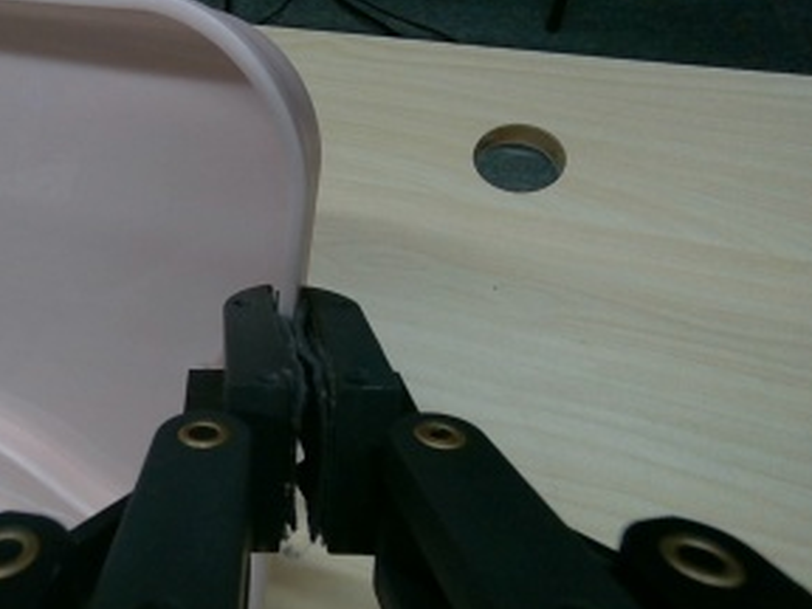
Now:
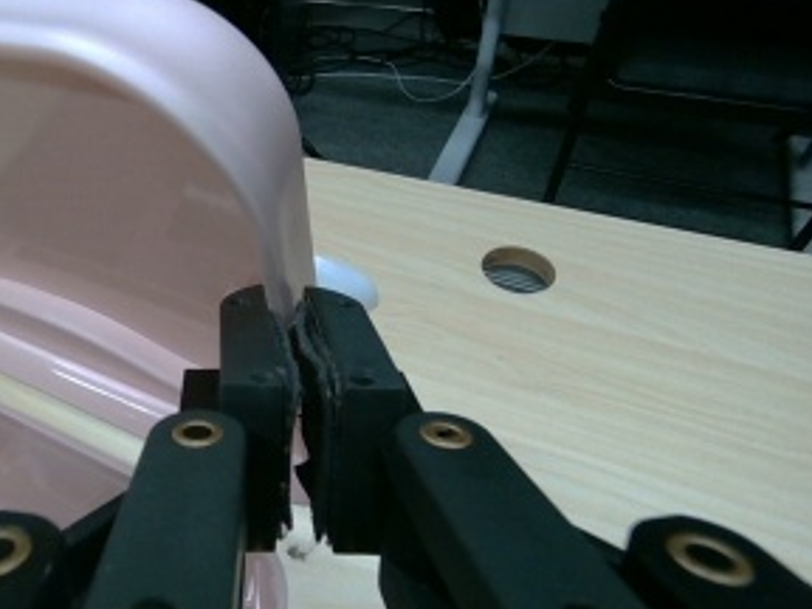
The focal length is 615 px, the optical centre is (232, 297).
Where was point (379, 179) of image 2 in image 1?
[342, 44]
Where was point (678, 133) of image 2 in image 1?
out of view
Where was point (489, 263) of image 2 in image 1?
[482, 149]
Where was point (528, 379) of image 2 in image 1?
[529, 313]
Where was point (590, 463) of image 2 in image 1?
[601, 418]
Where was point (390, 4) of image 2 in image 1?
out of view
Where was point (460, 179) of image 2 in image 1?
out of view
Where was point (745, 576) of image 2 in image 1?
on the gripper
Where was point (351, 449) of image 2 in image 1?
on the gripper
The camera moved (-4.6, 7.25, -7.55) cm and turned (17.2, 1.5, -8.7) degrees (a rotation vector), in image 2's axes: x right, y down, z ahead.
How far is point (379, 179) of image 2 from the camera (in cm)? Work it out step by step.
In image 1: (342, 44)
Lens distortion: small
Without the rotation = (342, 44) rotated by (-17.2, -1.5, 8.7) degrees = (339, 258)
Shift in y = 258 - 179 = 79 px
Pixels from centre = 258 - 297 = -39 px
Depth = (focal length * move down - pixels from centre * move ahead) / shift = (615 * 7.25 - (-39) * (-7.55)) / 79 = (4458.75 - 294.45) / 79 = 4164.3 / 79 = 52.7 cm
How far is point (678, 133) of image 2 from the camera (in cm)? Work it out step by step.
In image 1: out of view, so can't triangulate
Depth: about 158.6 cm
